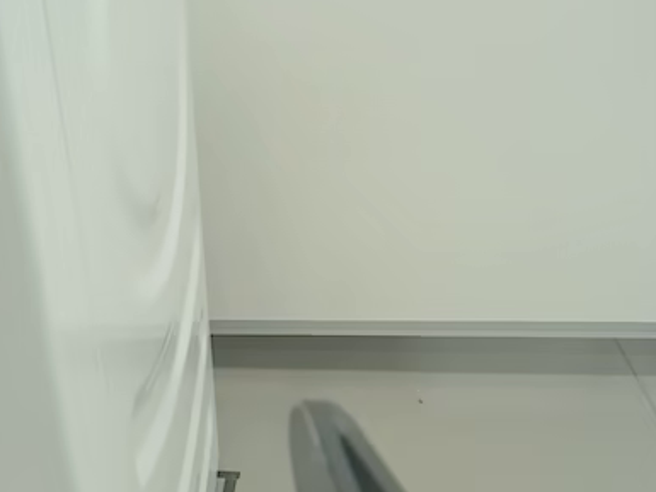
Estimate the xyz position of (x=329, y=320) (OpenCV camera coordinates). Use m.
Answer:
(-0.003, 0.080, 0.989)

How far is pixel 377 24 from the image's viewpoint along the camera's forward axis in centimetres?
86.8

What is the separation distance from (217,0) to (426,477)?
511 millimetres

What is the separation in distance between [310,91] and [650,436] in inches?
19.78

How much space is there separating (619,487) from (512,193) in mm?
309

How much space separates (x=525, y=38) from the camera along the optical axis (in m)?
0.883

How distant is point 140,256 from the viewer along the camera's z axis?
1.469 ft

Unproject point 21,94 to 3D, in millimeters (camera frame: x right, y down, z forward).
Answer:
(-99, -51, 267)

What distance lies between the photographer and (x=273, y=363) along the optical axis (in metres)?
1.083

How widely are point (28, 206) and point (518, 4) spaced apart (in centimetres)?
68.0

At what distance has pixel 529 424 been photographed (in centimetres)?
97.7

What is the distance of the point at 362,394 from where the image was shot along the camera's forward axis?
1.018 metres

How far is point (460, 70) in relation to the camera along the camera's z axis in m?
0.891

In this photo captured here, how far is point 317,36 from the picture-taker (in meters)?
0.869

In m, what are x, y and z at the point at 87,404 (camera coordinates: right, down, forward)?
(-0.096, 0.060, 0.324)

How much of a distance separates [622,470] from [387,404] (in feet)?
0.800

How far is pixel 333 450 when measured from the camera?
0.353ft
